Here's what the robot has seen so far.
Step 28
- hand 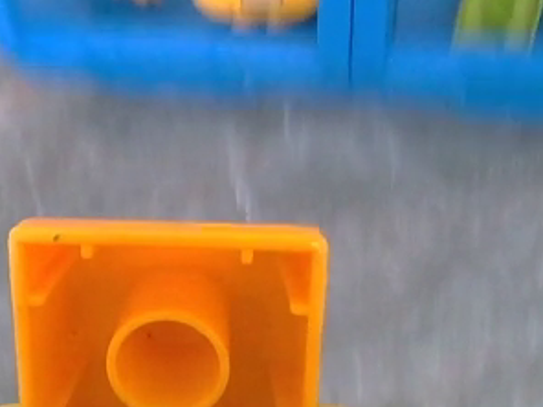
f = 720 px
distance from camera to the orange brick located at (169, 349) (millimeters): 81
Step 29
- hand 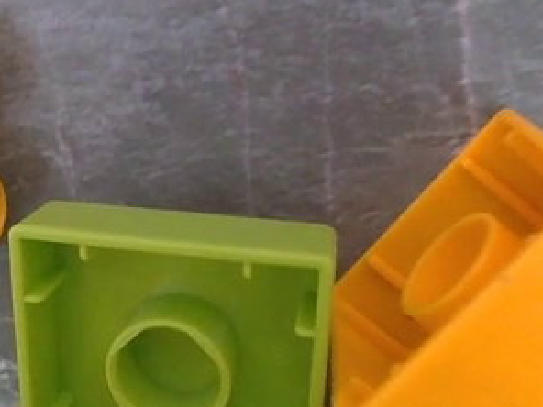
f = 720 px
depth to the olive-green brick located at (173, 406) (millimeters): 81
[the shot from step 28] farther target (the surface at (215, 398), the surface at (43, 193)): surface at (43, 193)
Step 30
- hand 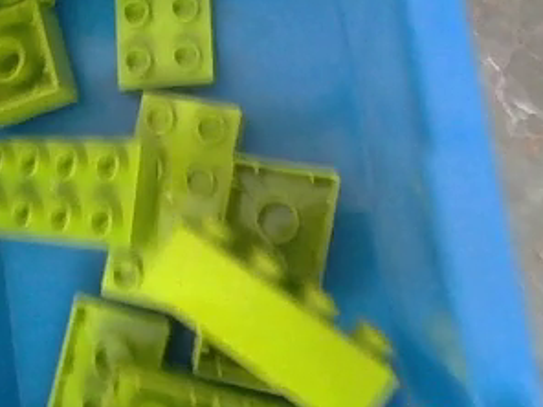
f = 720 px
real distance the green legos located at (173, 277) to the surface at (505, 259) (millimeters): 85
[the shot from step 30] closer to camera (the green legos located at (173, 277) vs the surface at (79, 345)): green legos located at (173, 277)
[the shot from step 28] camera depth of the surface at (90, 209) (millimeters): 335
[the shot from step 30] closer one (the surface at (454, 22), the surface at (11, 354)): surface at (454, 22)
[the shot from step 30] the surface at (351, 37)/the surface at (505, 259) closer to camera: surface at (505, 259)
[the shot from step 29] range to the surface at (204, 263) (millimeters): 79
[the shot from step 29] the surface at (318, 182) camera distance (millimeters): 91
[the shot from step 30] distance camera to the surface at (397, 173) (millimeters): 167
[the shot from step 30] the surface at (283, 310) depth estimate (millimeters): 176
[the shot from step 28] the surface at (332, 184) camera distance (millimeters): 323
